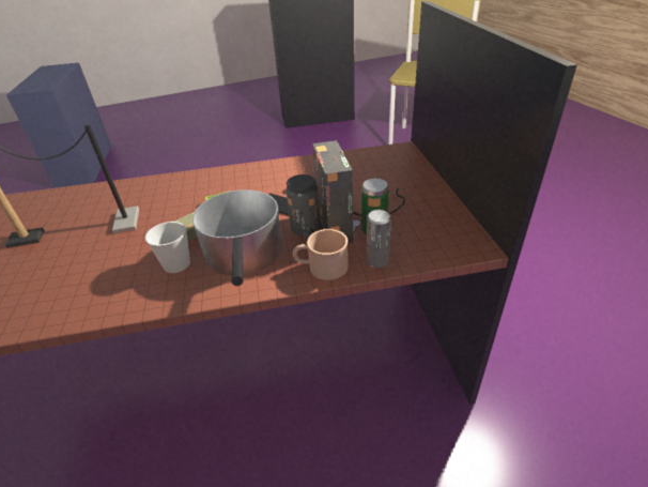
The mug at (325,262) is it farther from camera than the spot at (83,476)?
A. Yes B. No
Answer: B
Any idea how far the spot at (281,243) is from the mug at (325,262)?
A. 175 mm B. 501 mm C. 296 mm
Answer: A
What distance separates the box at (334,187) from the camera?
A. 591 mm B. 362 mm C. 964 mm
Answer: C
Estimate how far from the lens the jar at (303,203) is.
A. 1037 mm B. 583 mm C. 1844 mm
Answer: A
Tell me by how much the spot at (149,347) is farther from the camera than the spot at (255,237).
A. 472 mm B. 679 mm
Answer: B
